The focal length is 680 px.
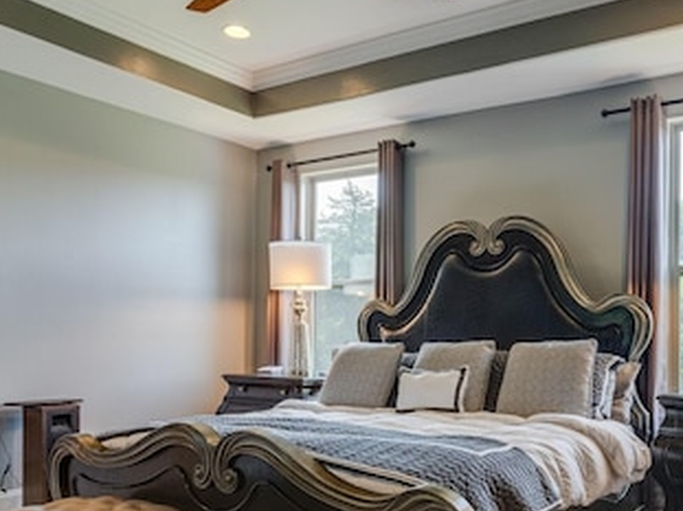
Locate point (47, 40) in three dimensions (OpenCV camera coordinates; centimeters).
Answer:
(-157, -115, 422)

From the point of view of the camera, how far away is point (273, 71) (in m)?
5.18

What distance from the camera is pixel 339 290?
5.62m

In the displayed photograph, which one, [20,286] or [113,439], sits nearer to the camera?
[113,439]

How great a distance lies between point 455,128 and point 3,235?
2975 millimetres

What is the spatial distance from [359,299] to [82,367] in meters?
2.02

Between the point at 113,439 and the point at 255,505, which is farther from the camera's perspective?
the point at 113,439

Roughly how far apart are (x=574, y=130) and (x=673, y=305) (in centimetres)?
129

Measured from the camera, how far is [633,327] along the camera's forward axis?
3.70m

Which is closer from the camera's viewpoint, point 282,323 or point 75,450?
point 75,450

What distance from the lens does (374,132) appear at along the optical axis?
5466 mm

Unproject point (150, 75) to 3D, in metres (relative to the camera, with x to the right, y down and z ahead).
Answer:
(-1.16, -1.11, 4.72)

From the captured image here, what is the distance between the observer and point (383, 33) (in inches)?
176

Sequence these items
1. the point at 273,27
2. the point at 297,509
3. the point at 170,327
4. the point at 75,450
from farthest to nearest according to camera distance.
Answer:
the point at 170,327 > the point at 273,27 > the point at 75,450 > the point at 297,509

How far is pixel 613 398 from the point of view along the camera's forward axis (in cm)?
352

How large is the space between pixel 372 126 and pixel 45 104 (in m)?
2.17

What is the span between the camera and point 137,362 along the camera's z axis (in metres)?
5.14

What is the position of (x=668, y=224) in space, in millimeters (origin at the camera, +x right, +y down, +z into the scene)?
(1985, -193, 3937)

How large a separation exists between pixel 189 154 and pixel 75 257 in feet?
4.21

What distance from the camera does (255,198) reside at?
6.11 m

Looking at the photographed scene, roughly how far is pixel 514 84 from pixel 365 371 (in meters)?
2.03

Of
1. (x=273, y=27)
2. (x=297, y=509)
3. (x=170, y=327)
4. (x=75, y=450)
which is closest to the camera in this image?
(x=297, y=509)

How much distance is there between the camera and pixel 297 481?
6.92 feet
